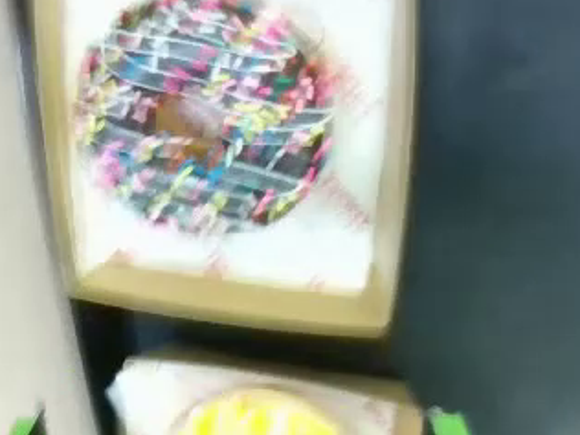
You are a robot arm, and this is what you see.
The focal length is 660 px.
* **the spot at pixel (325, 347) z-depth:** 29.4 cm
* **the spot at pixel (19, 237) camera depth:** 31.3 cm
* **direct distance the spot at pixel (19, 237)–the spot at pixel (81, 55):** 12.4 cm
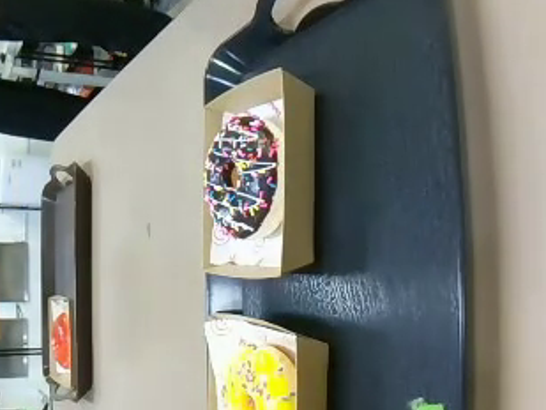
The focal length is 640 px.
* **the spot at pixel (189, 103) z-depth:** 66.5 cm
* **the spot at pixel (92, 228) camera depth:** 96.1 cm
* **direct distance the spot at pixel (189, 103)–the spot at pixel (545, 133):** 43.3 cm
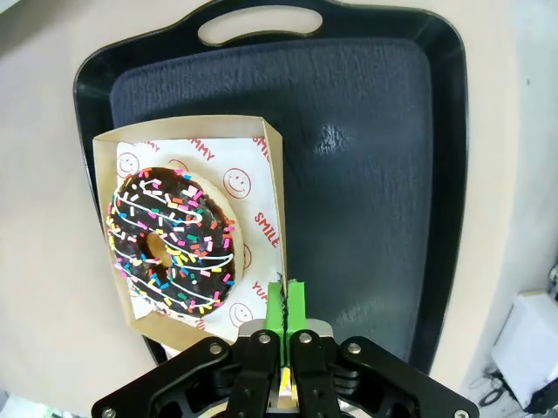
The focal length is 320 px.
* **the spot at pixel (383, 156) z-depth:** 23.0 cm
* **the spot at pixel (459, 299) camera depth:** 28.9 cm
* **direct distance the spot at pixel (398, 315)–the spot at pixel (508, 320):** 170.5 cm
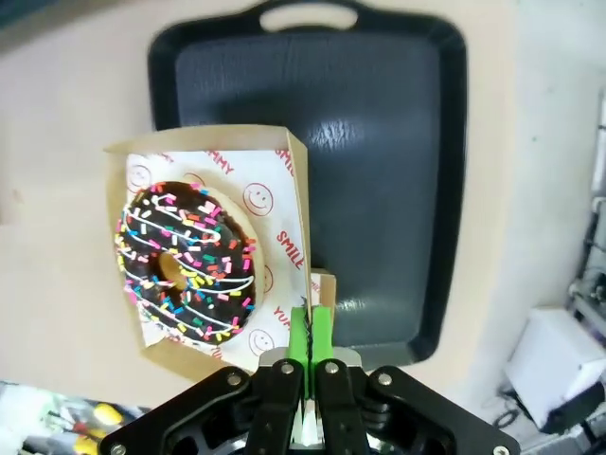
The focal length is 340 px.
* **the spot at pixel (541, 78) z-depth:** 105.0 cm
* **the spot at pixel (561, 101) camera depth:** 108.8 cm
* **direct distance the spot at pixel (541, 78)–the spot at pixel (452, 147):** 123.1 cm
